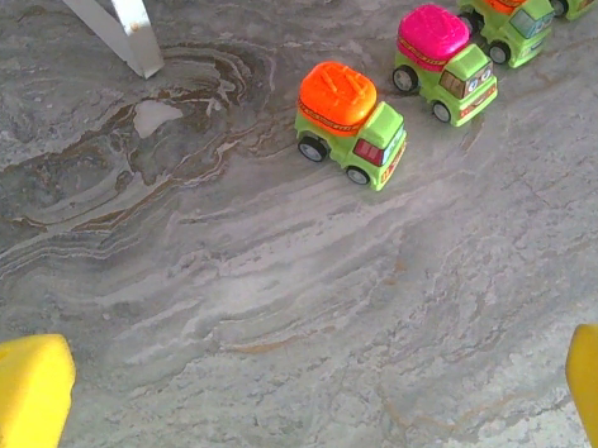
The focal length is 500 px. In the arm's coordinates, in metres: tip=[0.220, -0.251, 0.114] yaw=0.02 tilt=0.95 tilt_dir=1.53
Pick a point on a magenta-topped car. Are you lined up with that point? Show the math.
Magenta-topped car: pixel (438, 65)
Where the gripper would land, going straight down: (294, 397)
Offset right in the image ≈ 0.060 m
Offset up in the image ≈ 0.132 m
Image right, in the arm's axes = (cos(yaw), sin(yaw)) = (cos(0.02), sin(0.02)) = (1.000, 0.020)
Image up, in the arm's axes = (-sin(yaw), cos(yaw)) = (-0.020, 1.000)
Move = offset right · image right + offset up · image up = 0.060 · (1.000, 0.020) + 0.132 · (-0.020, 1.000) = (0.057, 0.133) m
Target = tip + move = (0.220, -0.251) + (0.057, 0.133) = (0.277, -0.118) m
Distance to move = √(0.057² + 0.133²) = 0.145 m
Lined up (within 0.02 m)? 0.145 ≥ 0.02, so no
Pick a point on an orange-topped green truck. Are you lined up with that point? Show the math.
Orange-topped green truck: pixel (351, 128)
Where the gripper would land, going straight down: (294, 397)
Offset right in the image ≈ 0.019 m
Offset up in the image ≈ 0.096 m
Image right, in the arm's axes = (cos(yaw), sin(yaw)) = (cos(0.02), sin(0.02)) = (1.000, 0.020)
Image up, in the arm's axes = (-sin(yaw), cos(yaw)) = (-0.020, 1.000)
Move = offset right · image right + offset up · image up = 0.019 · (1.000, 0.020) + 0.096 · (-0.020, 1.000) = (0.017, 0.096) m
Target = tip + move = (0.220, -0.251) + (0.017, 0.096) = (0.237, -0.155) m
Distance to move = √(0.017² + 0.096²) = 0.097 m
Lined up (within 0.02 m)? 0.097 ≥ 0.02, so no
